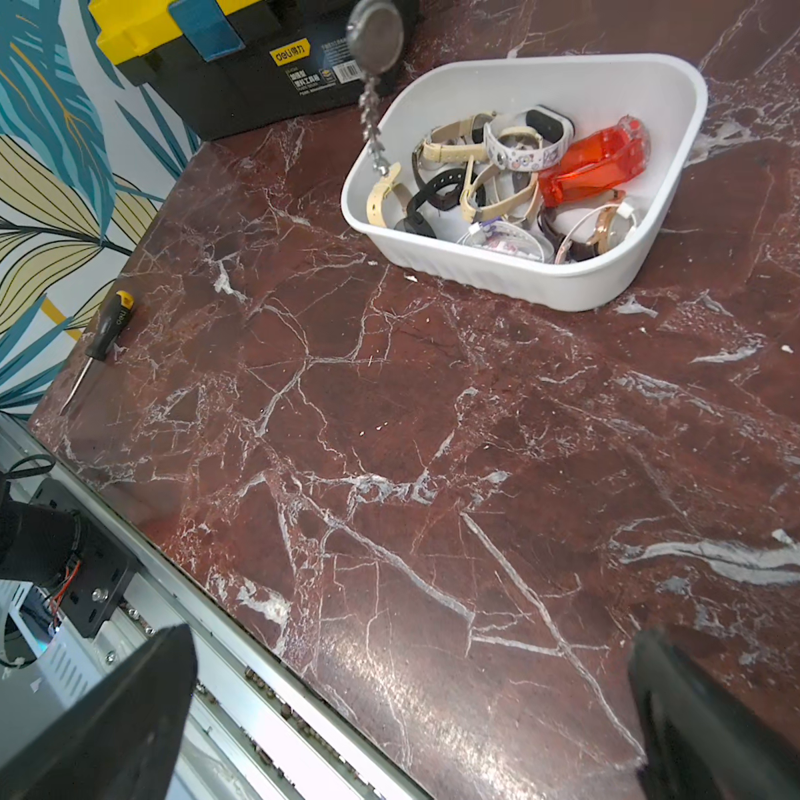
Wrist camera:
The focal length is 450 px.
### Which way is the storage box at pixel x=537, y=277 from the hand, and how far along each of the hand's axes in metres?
Along the gripper's own axes, the storage box at pixel x=537, y=277 is offset from the fingertips by 0.082 metres right, 0.023 metres up and 0.220 metres forward.

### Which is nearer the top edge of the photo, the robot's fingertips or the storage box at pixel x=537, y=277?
The storage box at pixel x=537, y=277 is nearer the top of the photo than the robot's fingertips.

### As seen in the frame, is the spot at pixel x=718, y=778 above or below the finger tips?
In the frame, the spot at pixel x=718, y=778 is below the finger tips.

